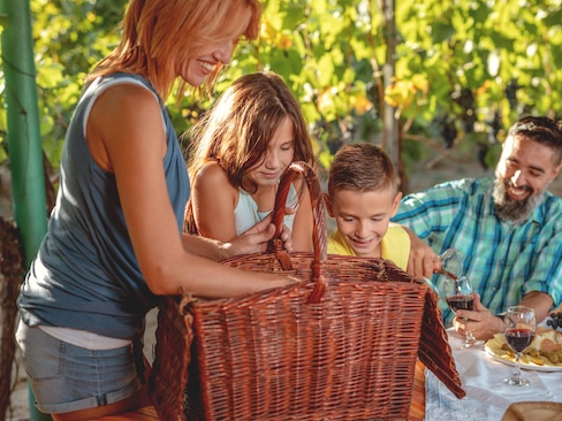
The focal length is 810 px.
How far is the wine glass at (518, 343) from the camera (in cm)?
189.7
